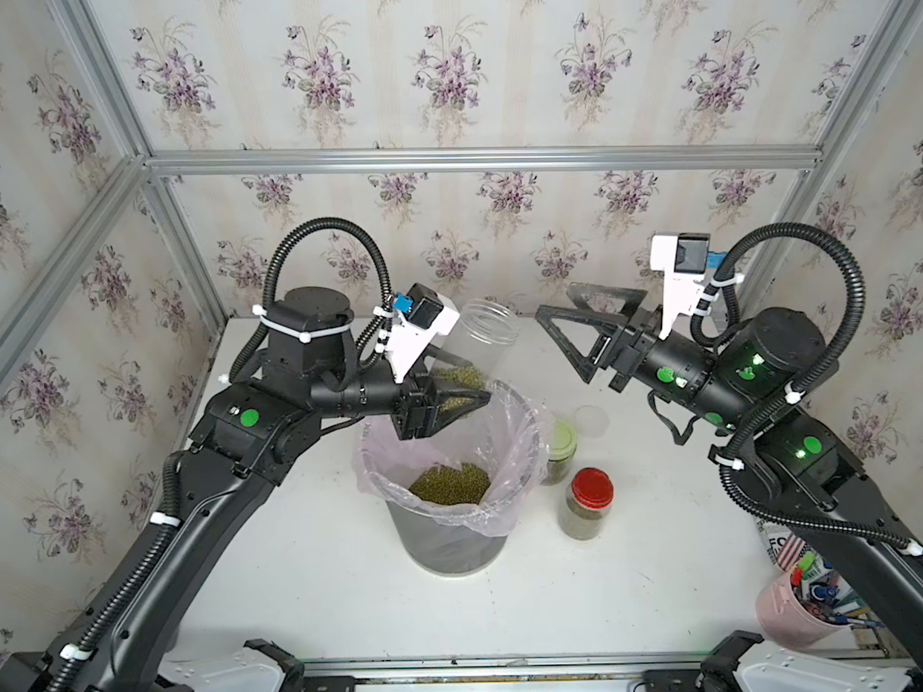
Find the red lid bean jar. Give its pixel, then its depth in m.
(590, 493), 0.823 m
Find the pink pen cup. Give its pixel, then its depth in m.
(779, 613), 0.760 m
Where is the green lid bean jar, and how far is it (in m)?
(564, 445), 0.895 m
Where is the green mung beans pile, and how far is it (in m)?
(460, 482), 0.925 m
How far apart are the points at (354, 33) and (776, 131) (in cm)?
74.1
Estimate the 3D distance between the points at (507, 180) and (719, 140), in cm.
38.4
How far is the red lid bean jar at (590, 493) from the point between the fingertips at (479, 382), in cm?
33.0
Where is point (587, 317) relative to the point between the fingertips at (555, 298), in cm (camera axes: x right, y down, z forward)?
1.7, 2.5, -6.5
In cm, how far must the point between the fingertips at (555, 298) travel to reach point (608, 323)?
9.0
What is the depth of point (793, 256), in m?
1.097
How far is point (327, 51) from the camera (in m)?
0.861
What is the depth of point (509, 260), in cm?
116.8
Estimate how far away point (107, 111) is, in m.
0.869
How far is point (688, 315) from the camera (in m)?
0.492
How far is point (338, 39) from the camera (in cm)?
84.8
